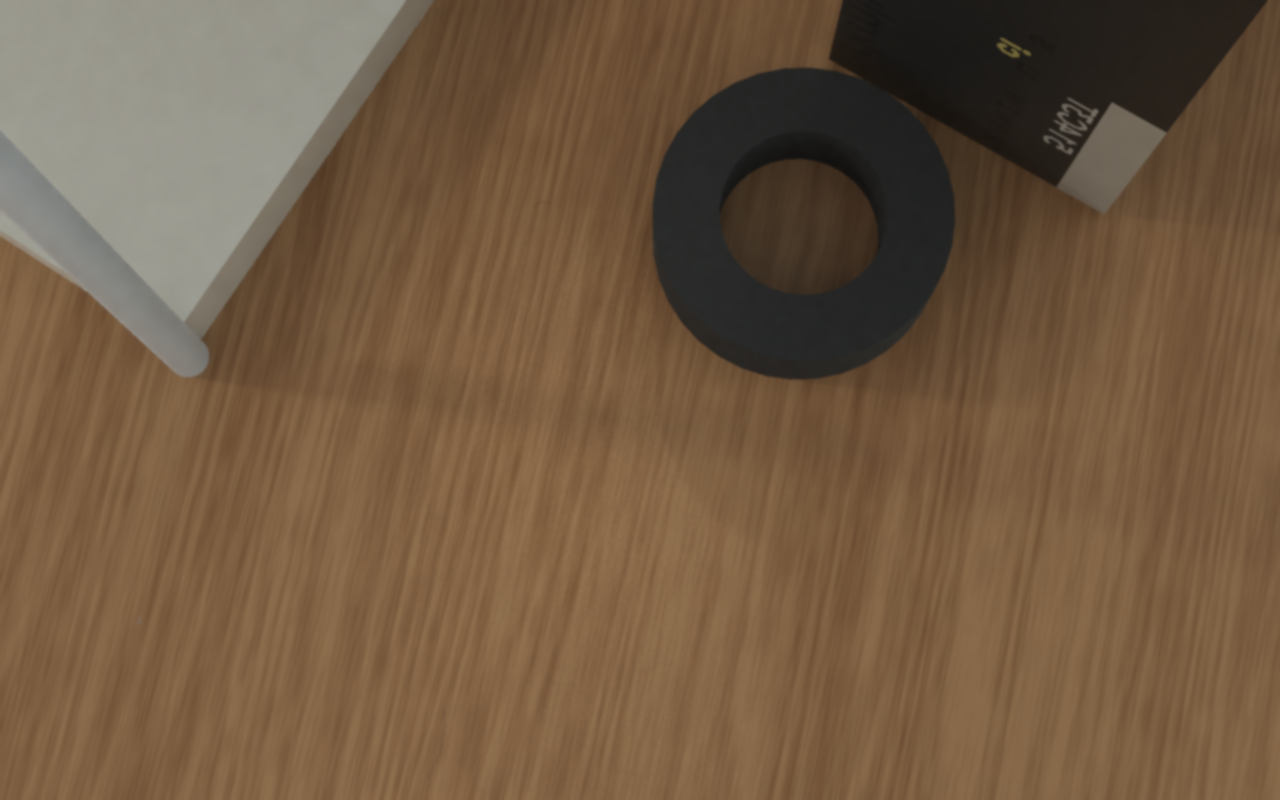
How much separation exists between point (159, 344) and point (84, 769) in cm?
8.4

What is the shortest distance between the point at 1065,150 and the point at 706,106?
6.8cm

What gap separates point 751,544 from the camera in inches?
17.41

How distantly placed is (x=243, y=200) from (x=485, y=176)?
1.92 inches

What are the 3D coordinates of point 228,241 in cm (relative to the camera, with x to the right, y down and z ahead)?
(-7.8, -3.0, 43.6)

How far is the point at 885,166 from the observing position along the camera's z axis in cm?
43.6

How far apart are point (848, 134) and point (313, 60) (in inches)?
4.10

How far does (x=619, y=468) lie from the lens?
0.445 m

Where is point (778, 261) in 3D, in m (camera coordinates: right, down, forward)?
(0.027, -0.027, 0.452)

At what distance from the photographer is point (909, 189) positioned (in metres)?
0.435

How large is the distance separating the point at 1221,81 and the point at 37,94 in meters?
0.233

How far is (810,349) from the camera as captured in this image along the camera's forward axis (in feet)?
1.409

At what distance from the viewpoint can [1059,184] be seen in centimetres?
45.1

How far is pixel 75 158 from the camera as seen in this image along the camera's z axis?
1.441 feet

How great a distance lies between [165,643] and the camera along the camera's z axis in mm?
439

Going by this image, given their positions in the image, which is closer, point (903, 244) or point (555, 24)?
point (903, 244)

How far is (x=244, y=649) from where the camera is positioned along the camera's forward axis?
43.9 centimetres

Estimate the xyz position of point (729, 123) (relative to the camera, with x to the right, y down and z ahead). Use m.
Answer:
(0.017, -0.053, 0.437)

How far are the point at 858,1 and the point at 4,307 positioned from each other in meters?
0.177
